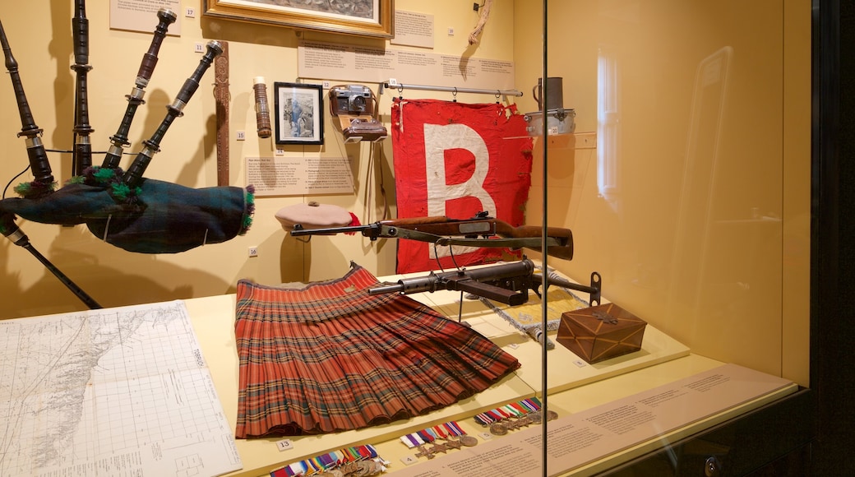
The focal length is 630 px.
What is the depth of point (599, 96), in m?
1.279
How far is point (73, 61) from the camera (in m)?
1.995
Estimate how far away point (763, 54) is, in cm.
140.7
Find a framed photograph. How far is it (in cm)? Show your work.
Pixel: (298, 113)
Edge pixels: (294, 83), (302, 144)
Span in pixels = √((302 - 294)² + (144 - 83)²) = 62 px
True span ≈ 24.3 cm
Depth = focal length · true span / span in pixels = 630 · 24.3 / 62 = 246.9 cm
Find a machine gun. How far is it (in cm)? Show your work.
Pixel: (460, 233)
Edge pixels: (296, 224), (570, 238)
Span in pixels = √((570 - 296)² + (238 - 224)²) = 274 px
True span ≈ 90.5 cm
Depth = focal length · true span / span in pixels = 630 · 90.5 / 274 = 208.1 cm
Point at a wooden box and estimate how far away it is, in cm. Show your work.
Pixel: (600, 331)
Edge pixels: (558, 332), (643, 331)
Span in pixels = √((643 - 558)² + (332 - 331)²) = 85 px
True span ≈ 20.4 cm
Depth = focal length · true span / span in pixels = 630 · 20.4 / 85 = 151.2 cm
